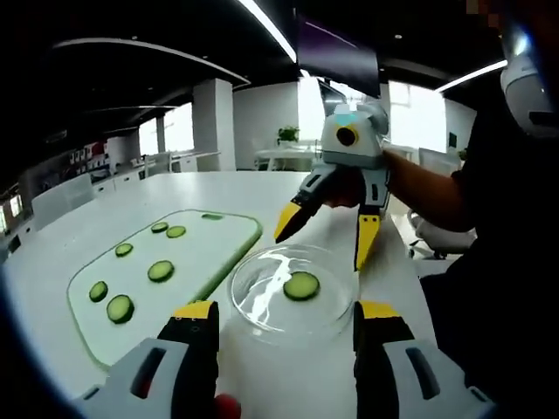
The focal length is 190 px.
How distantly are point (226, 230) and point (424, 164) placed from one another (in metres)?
1.412

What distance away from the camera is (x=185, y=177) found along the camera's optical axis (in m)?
0.732

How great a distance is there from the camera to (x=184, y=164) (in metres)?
2.633

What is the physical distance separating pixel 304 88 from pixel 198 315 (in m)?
5.062

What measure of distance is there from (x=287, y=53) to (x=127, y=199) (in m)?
3.638

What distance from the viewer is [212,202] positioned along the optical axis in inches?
15.25

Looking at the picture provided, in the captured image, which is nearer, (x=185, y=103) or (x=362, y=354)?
(x=362, y=354)

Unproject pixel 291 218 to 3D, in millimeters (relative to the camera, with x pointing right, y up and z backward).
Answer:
(6, -6, -208)

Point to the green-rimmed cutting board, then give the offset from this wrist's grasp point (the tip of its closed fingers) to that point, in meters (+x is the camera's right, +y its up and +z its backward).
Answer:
[217, 249], offset (-0.079, 0.007, -0.085)

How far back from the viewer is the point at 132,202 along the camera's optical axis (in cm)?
42.7

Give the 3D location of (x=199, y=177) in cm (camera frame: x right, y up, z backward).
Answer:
(-36.1, 14.8, -70.6)

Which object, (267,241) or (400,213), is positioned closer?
(267,241)

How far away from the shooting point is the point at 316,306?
0.137m

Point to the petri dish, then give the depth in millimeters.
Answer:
(293,291), 146 millimeters

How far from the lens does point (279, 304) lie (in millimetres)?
141

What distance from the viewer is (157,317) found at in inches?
4.18

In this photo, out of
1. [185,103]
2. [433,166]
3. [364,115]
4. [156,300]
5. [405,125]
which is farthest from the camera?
[185,103]

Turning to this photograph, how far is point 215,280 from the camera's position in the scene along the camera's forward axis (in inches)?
6.34

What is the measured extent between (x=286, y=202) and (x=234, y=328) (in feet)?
0.936
